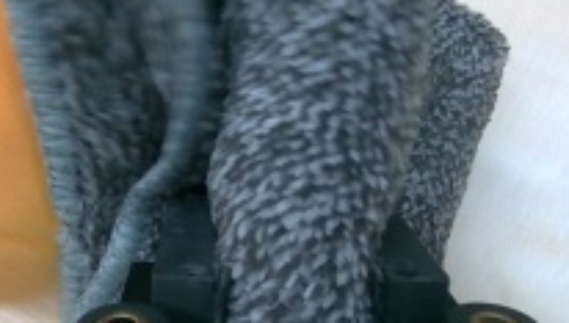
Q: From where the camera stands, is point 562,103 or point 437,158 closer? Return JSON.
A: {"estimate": "point 437,158"}
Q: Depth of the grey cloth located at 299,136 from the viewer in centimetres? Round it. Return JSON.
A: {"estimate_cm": 8}
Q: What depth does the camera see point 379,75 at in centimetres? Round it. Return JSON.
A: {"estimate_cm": 8}
